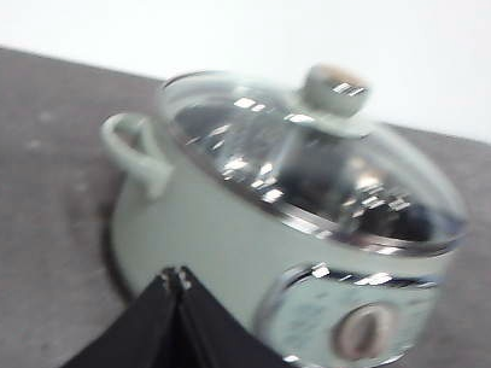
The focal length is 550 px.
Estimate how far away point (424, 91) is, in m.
1.05
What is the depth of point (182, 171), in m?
0.34
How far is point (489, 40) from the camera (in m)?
1.01
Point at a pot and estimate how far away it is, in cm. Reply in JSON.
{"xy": [293, 228], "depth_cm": 31.0}
